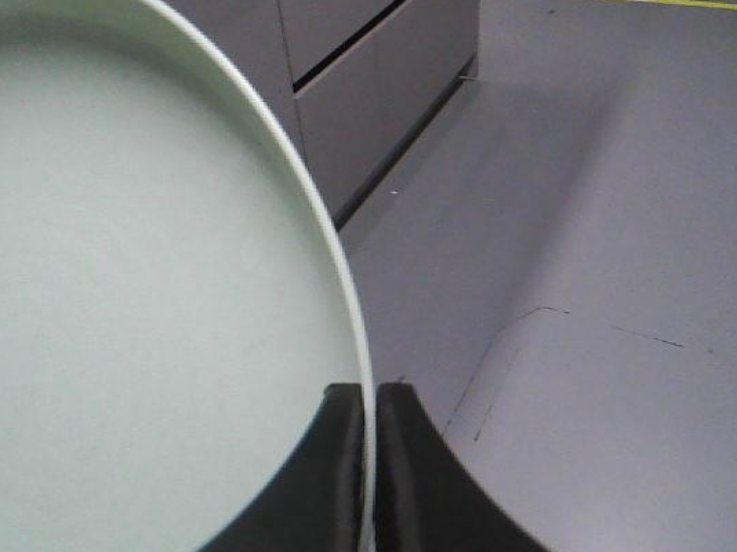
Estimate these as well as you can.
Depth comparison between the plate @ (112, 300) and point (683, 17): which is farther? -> point (683, 17)
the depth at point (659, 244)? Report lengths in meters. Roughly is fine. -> ~1.7 metres
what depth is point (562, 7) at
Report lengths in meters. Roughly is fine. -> ~2.9 metres
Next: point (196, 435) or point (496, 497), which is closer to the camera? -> point (196, 435)
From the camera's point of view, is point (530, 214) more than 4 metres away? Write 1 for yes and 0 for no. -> 0
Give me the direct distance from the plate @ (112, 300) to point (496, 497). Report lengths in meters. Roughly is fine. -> ~1.2 metres
